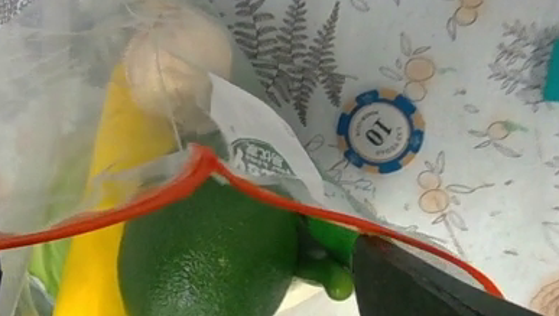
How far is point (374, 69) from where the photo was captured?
0.304 meters

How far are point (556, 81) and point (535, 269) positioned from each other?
8.3 cm

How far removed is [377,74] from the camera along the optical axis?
11.96 inches

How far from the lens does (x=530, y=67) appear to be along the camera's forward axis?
0.281 m

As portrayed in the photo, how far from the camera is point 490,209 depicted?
29.5 cm

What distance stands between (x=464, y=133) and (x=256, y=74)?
102 millimetres

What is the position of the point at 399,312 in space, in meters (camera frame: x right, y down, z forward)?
(0.022, 0.030, 0.124)

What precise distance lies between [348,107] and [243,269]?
117 mm

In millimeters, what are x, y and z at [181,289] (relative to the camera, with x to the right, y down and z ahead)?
(-35, 46, 216)

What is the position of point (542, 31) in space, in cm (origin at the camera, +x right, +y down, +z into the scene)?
(10.6, -5.2, 27.8)

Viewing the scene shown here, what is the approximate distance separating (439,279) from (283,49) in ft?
0.713

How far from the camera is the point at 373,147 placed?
30.8cm

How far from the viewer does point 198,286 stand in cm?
21.6

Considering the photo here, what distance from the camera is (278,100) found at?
324 millimetres

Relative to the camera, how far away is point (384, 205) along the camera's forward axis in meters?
0.312

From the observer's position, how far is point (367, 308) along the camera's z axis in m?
0.144
